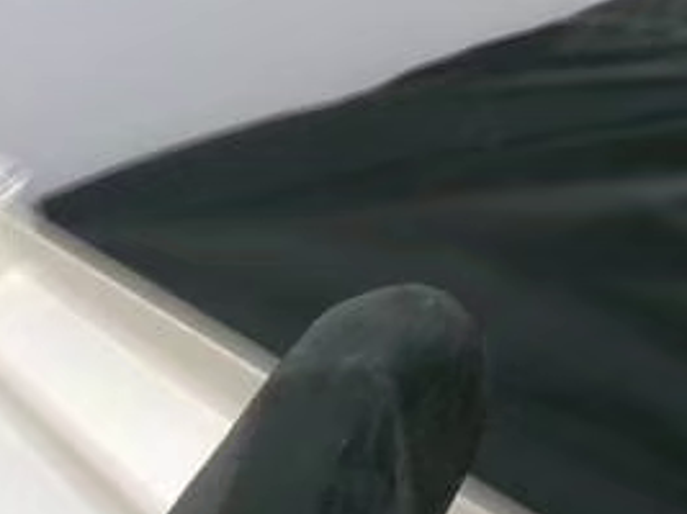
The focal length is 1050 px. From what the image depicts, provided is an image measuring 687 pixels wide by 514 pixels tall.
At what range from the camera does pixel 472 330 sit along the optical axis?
0.097 meters

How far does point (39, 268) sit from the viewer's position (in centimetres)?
44.5

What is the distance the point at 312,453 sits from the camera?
6.8cm

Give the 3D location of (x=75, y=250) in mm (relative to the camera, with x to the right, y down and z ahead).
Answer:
(-108, -3, 458)

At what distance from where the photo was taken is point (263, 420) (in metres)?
0.073

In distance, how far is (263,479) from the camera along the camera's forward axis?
0.218 feet

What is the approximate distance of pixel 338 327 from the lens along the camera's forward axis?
0.088m

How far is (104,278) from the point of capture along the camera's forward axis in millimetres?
412

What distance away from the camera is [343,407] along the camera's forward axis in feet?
0.239

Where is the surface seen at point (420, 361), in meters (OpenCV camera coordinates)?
(0.006, 0.008, 0.085)

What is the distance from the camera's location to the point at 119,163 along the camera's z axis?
62.4 cm
